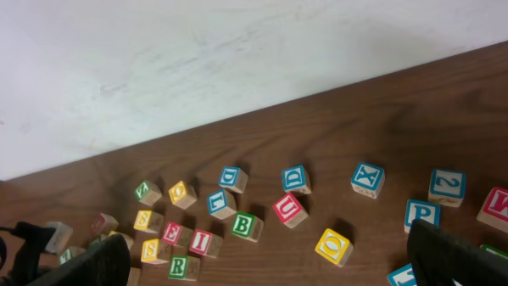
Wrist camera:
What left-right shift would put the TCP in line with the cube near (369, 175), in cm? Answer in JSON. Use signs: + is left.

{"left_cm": -12.7}

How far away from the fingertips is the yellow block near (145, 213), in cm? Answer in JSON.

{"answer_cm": 40.6}

